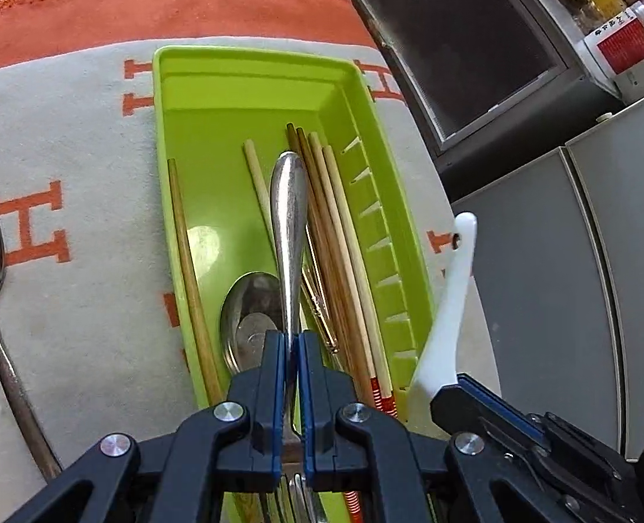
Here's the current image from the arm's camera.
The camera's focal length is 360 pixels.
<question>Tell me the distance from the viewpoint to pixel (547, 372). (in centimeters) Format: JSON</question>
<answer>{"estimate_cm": 53.6}</answer>
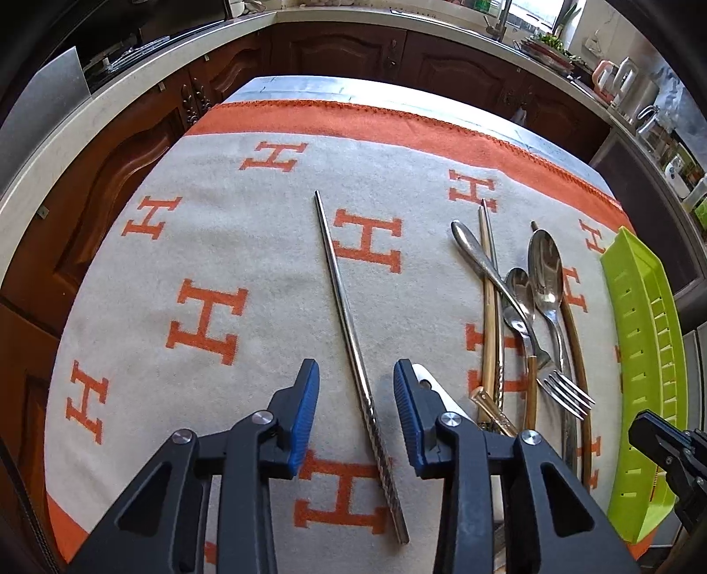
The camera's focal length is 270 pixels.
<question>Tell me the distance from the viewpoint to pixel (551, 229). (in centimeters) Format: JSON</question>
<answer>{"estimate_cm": 20.2}</answer>
